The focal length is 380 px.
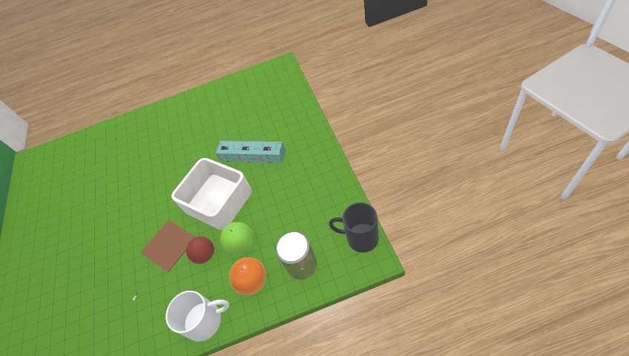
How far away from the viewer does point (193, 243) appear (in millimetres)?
912

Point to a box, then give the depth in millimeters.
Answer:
[251, 151], 1077 millimeters

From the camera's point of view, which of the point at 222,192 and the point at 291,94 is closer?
the point at 222,192

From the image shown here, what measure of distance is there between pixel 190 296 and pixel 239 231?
178mm

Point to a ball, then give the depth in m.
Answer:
[199,250], 0.906 m

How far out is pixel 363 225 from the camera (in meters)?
0.931

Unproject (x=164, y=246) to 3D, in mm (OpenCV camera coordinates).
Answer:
(-393, 179, 997)

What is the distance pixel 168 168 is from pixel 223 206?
0.306 m

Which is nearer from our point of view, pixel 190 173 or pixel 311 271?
pixel 311 271

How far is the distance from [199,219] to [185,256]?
0.338ft

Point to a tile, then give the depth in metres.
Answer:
(168, 245), 0.996 metres

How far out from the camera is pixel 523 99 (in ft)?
5.678

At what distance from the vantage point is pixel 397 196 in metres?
2.000

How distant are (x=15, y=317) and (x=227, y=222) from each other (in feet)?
1.892

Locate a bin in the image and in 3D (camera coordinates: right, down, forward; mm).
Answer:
(212,192), at (-286, 41, 1067)

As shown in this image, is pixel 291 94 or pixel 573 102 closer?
pixel 291 94

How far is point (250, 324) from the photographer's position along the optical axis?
84.9 cm

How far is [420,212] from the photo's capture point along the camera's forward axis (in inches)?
75.95

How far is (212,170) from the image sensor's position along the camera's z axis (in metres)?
1.086

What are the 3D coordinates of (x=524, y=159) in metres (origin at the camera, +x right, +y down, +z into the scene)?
(1.100, -0.095, 1.994)

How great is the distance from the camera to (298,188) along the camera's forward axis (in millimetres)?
1030
